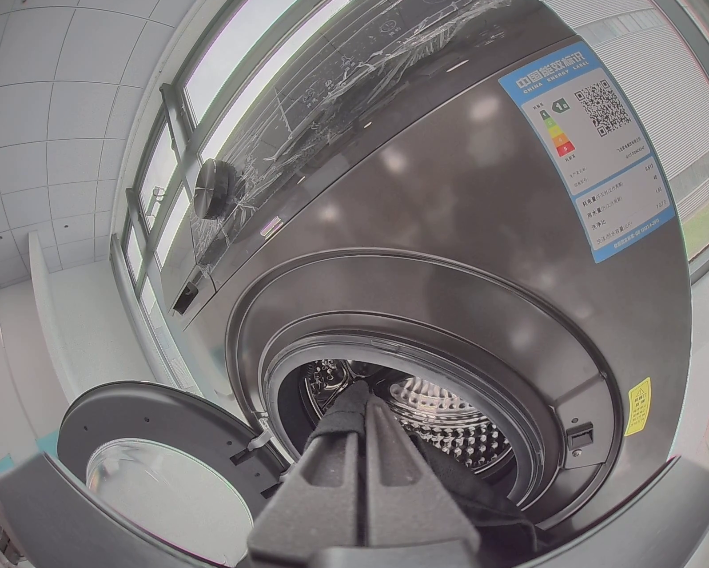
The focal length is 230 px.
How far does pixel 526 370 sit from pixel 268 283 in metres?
0.222

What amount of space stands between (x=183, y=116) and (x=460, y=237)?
221.6 centimetres

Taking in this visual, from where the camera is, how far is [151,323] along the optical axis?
8.482 feet

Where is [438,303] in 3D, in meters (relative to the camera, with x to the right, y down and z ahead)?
(0.055, 0.013, 0.144)

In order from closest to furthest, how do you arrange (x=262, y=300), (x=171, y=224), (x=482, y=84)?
(x=482, y=84)
(x=262, y=300)
(x=171, y=224)

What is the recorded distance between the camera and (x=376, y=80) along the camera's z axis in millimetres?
106

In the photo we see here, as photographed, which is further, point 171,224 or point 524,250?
point 171,224

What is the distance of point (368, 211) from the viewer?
14.2 centimetres

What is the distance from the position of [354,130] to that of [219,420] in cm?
39.2

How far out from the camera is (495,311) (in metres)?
0.128

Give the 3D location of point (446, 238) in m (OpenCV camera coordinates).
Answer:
(0.053, -0.026, 0.126)

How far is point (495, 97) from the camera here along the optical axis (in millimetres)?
88

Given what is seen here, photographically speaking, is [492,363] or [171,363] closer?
[492,363]

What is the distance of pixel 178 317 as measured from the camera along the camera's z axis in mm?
354

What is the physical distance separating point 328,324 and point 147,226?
2.980m

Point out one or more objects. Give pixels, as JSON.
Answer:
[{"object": "dark cloth", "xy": [470, 490]}]

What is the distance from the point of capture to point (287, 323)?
0.726ft

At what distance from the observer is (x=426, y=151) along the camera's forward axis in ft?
0.376
